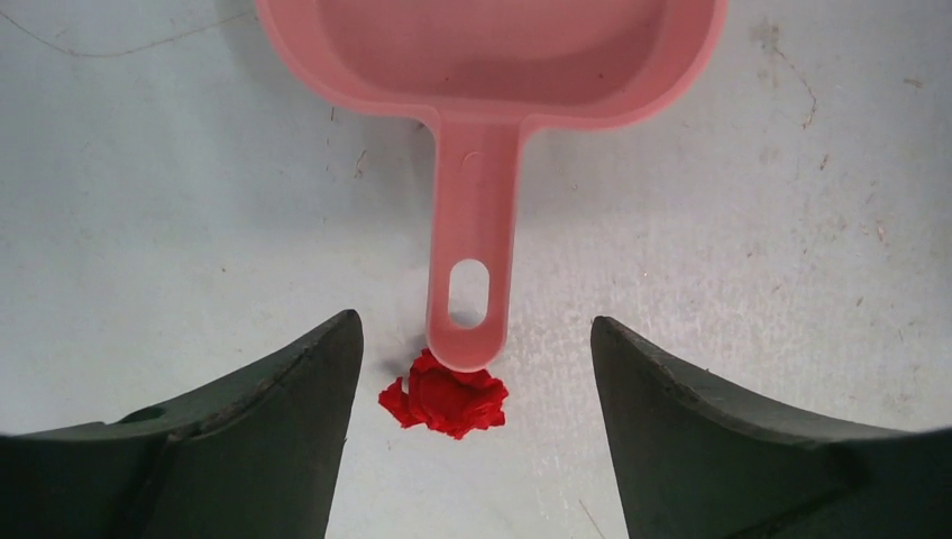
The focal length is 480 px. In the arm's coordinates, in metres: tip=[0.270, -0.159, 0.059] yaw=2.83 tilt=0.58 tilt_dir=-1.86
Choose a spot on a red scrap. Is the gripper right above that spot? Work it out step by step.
Red scrap: pixel (446, 400)
Going straight down, the gripper lands at: (476, 278)
Offset right in the picture ~ -0.011 m
Offset up in the picture ~ -0.047 m
Picture right, in the arm's axes = (cos(yaw), sin(yaw)) = (cos(2.83), sin(2.83)) = (-0.952, 0.307)
Picture up, in the arm's axes = (-sin(yaw), cos(yaw)) = (-0.307, -0.952)
Move = offset right * picture right + offset up * picture up = -0.011 * (-0.952, 0.307) + (-0.047) * (-0.307, -0.952) = (0.025, 0.041) m
Target = tip + move = (0.270, -0.159) + (0.025, 0.041) = (0.295, -0.118) m
Length of the move = sqrt(0.025**2 + 0.041**2) = 0.048 m
Lined up (within 0.02 m)? 0.048 >= 0.02, so no
